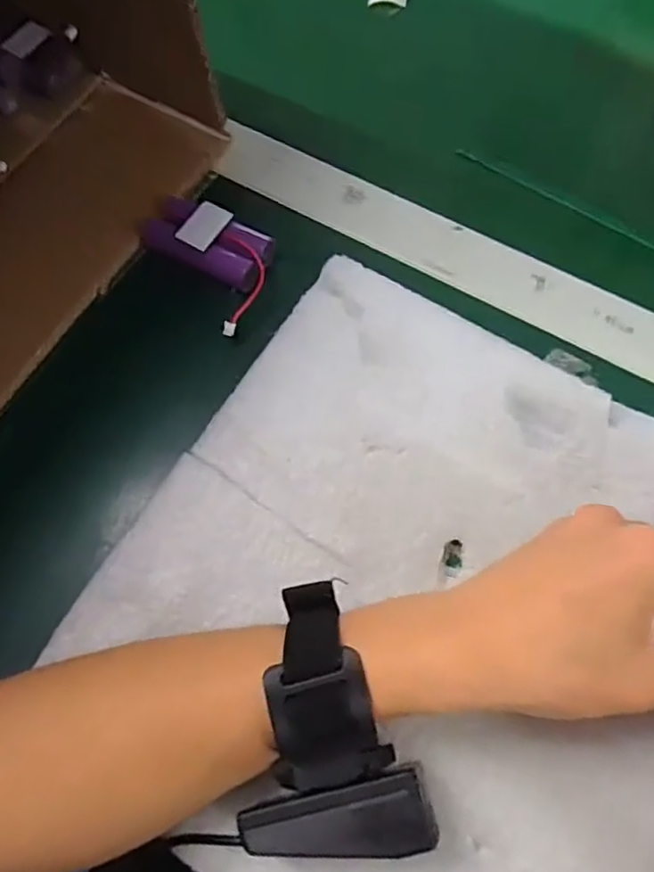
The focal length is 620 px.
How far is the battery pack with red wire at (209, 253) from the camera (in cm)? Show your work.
Edges: (144, 223), (259, 293)
Real size ≈ 7.7 cm
Size in pixels = √((259 - 144)² + (293 - 223)²) = 135 px
Distance from the camera = focal length × real size / size in pixels = 620 × 7.7 / 135 = 35.4 cm
